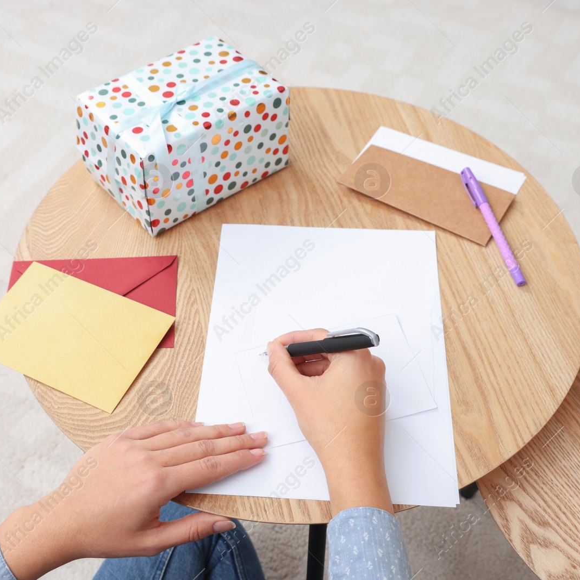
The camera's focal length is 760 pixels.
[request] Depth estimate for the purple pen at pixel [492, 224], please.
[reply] 75.0 centimeters
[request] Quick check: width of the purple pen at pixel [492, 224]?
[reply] 1.0 centimeters
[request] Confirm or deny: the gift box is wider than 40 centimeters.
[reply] no
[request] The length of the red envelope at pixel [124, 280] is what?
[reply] 15.7 centimeters
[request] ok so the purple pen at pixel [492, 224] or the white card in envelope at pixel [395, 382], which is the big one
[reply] the white card in envelope
